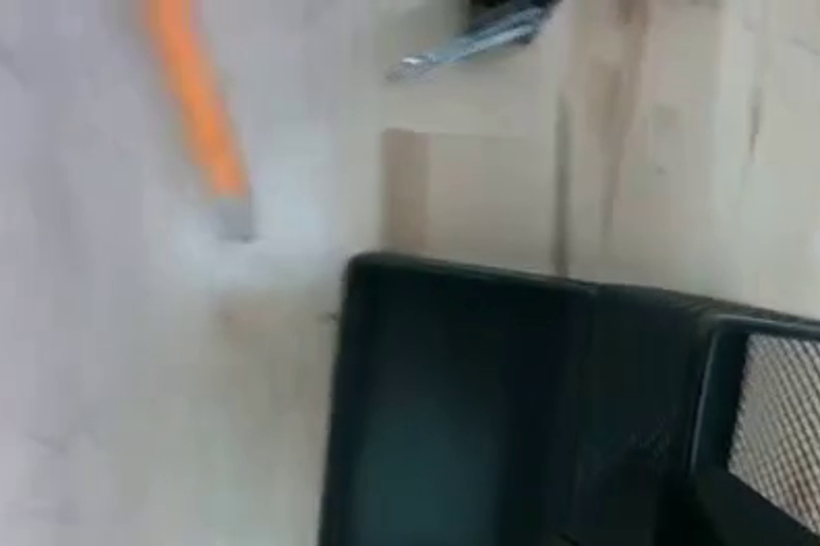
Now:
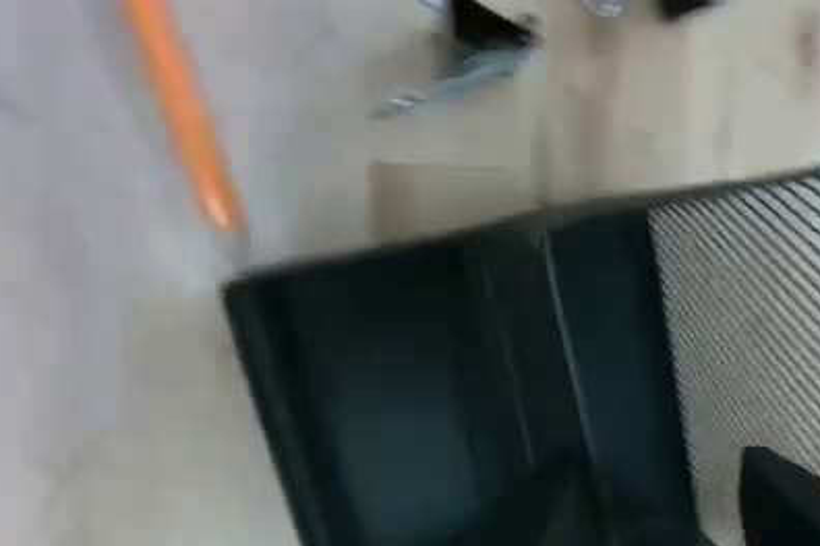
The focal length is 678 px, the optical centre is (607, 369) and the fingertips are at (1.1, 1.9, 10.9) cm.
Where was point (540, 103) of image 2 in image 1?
[561, 71]
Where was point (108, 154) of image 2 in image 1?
[110, 114]
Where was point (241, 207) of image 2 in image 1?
[249, 183]
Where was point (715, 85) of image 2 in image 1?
[748, 62]
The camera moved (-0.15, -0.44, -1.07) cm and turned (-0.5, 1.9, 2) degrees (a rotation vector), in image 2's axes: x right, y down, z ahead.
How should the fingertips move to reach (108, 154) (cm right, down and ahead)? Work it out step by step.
In image 1: (110, 114)
Lens distortion: small
Corrected for the turn = (110, 114) rotated by (0.5, -1.9, -2) degrees = (64, 119)
Shift in x = 64 - 108 = -44 px
Pixels from centre = 64 - 607 = -543 px
Depth = (focal length * move right - pixels from centre * move ahead) / shift = (678 * (-0.15) - (-543) * (-1.07)) / (-44) = (-101.7 - 581.01) / (-44) = -682.71 / (-44) = 15.5 cm
Right of the camera ≈ -11.6 cm
Down from the camera ≈ -5.0 cm
Offset = (right, down, depth) - fingertips = (-11.6, -5.0, 15.5) - (1.1, 1.9, 10.9) = (-12.7, -6.9, 4.6) cm
Between the fingers? no
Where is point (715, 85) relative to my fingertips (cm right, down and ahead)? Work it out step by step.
In image 1: (748, 62)
Lens distortion: small
Corrected for the turn = (748, 62) rotated by (0.5, -1.9, -2) degrees = (714, 52)
Shift in y = 52 - 85 = -33 px
Pixels from centre = 52 - 369 = -317 px
Depth = (focal length * move down - pixels from centre * move ahead) / shift = (678 * (-0.44) - (-317) * (-1.07)) / (-33) = (-298.32 - 339.19) / (-33) = -637.51 / (-33) = 19.3 cm
Right of the camera = (x - centre x) * depth / focal length = (715 - 607) * 19.3 / 678 = 3.1 cm
Down from the camera = (y - centre y) * depth / focal length = (85 - 369) * 19.3 / 678 = -8.1 cm
Offset = (right, down, depth) - fingertips = (3.1, -8.1, 19.3) - (1.1, 1.9, 10.9) = (2.0, -10.0, 8.4) cm
Between the fingers? no
